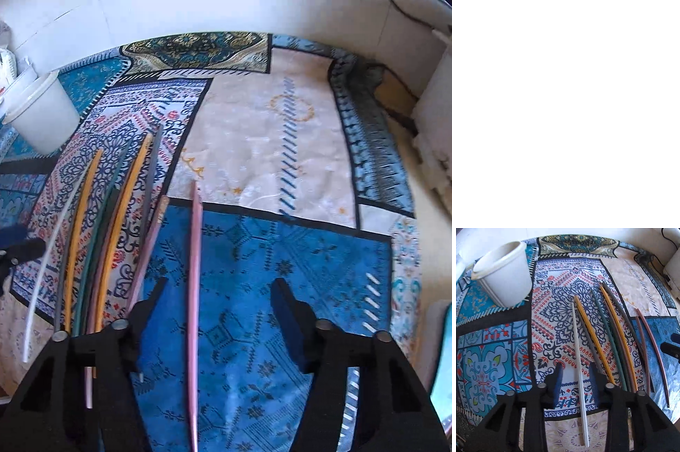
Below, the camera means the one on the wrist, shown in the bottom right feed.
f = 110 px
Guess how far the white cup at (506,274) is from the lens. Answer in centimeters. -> 10.1 cm.
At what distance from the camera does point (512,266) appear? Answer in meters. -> 0.097 m.
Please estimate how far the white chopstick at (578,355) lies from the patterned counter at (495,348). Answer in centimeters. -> 13.3 cm.
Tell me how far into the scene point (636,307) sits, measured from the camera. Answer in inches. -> 6.9 in.
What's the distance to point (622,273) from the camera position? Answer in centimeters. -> 20.8 cm.
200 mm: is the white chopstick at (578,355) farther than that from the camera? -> No.
